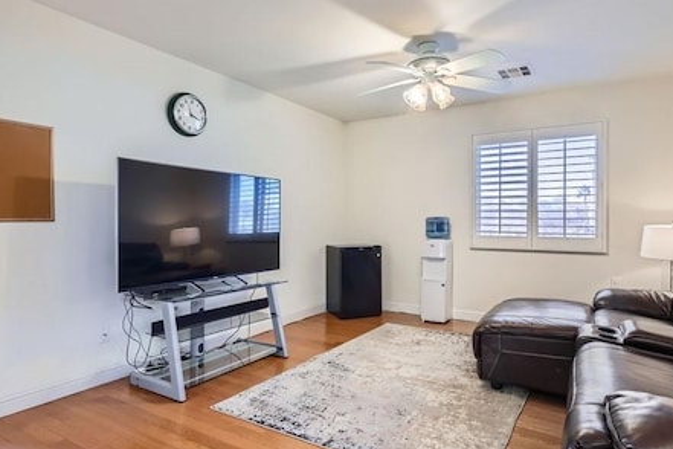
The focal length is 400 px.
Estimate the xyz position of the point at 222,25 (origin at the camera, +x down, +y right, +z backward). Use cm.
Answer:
(-139, -78, -291)

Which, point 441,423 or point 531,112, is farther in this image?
point 531,112

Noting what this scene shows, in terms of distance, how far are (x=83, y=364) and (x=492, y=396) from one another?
2842 millimetres

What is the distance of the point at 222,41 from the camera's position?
10.4 ft

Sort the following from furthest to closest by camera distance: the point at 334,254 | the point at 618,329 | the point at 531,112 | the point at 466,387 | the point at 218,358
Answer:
the point at 334,254 > the point at 531,112 > the point at 218,358 > the point at 466,387 > the point at 618,329

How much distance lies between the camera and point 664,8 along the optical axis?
2.42m

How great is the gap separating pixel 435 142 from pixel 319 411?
345 centimetres

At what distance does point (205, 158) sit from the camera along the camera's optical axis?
3781 millimetres

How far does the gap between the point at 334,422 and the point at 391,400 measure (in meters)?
0.45

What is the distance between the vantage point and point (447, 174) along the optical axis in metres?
4.77

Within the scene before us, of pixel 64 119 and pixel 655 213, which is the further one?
pixel 655 213

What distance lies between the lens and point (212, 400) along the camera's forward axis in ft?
9.05

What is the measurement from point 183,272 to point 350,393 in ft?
4.90

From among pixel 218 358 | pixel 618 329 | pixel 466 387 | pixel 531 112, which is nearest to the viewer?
pixel 618 329

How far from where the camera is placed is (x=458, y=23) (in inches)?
107

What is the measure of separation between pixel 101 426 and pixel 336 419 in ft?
4.45

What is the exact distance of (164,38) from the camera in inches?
125

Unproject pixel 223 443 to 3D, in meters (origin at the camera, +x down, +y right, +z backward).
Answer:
(1.18, -0.60, -2.22)

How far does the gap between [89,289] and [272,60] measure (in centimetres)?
226

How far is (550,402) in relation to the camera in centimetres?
256

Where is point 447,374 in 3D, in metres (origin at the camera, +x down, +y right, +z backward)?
(1.15, 0.86, -3.02)

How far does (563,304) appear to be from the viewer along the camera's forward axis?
313 cm
